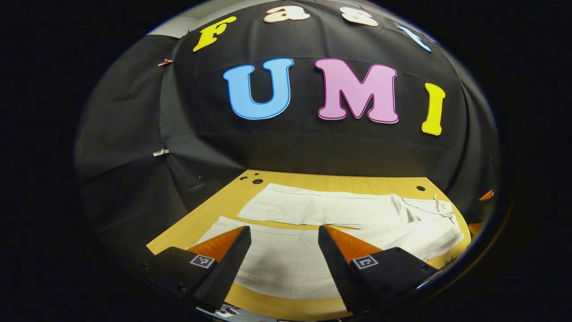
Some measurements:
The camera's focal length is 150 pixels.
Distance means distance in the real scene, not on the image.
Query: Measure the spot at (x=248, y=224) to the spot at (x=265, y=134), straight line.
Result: 44.7 centimetres
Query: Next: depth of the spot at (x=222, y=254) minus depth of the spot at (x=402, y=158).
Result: -43.4 centimetres
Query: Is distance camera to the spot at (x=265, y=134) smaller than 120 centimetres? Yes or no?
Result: yes
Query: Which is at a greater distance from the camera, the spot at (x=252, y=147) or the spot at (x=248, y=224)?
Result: the spot at (x=252, y=147)
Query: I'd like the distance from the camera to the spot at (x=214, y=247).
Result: 9.3 centimetres
